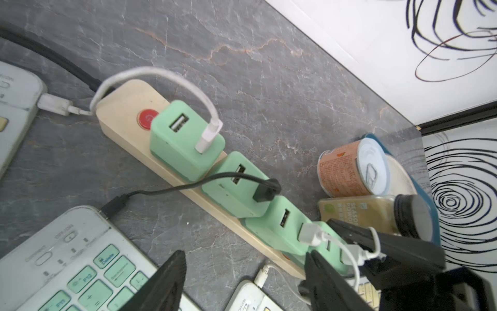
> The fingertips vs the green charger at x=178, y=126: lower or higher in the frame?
lower
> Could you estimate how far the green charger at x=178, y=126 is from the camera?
4.1 inches
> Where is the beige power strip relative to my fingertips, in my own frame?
left by 3.4 inches, up by 2.6 inches and forward by 3.1 inches
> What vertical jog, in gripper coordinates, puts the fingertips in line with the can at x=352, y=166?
down by 0.8 inches
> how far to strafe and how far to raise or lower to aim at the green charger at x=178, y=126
left by 1.6 inches and up by 2.2 inches
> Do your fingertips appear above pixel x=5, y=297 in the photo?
yes
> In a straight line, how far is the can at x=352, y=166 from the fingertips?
7.3 inches
